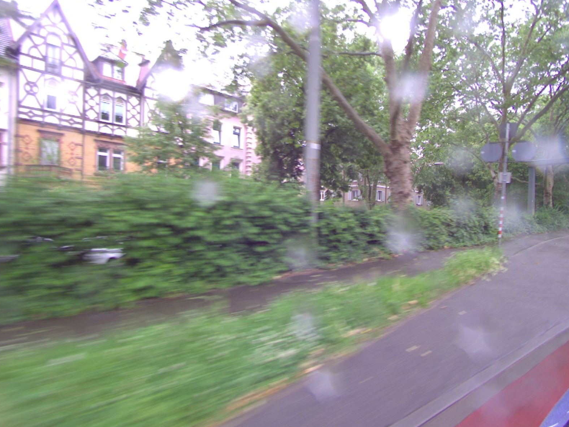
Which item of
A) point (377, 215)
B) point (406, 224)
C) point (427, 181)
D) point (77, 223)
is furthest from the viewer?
point (427, 181)

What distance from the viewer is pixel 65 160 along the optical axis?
26035 millimetres

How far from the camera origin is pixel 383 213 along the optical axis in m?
10.4

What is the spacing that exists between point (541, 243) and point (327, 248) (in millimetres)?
11036

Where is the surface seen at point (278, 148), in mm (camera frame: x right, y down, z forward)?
(-418, -4413, 25453)

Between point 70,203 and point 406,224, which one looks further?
point 406,224

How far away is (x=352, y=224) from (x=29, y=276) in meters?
6.45

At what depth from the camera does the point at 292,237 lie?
8.18 m

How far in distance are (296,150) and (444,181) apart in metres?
24.1

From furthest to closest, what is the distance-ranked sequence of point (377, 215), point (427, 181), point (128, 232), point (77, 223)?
point (427, 181) → point (377, 215) → point (128, 232) → point (77, 223)

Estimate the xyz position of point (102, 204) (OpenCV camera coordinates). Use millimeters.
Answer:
(-2622, -121, 5247)

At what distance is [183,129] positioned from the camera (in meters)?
19.1

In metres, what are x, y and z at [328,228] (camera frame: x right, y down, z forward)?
(1.06, 0.34, 8.47)

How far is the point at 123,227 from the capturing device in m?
5.27

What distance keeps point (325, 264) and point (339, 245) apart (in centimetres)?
84

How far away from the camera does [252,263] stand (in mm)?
7224

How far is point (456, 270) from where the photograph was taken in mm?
7559

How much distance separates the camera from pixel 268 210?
23.2 feet

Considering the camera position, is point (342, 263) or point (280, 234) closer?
point (280, 234)

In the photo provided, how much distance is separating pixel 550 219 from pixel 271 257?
79.2 feet

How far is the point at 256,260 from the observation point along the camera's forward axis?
7.25m

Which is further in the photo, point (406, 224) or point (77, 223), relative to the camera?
point (406, 224)

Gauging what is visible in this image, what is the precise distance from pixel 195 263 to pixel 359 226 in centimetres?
468
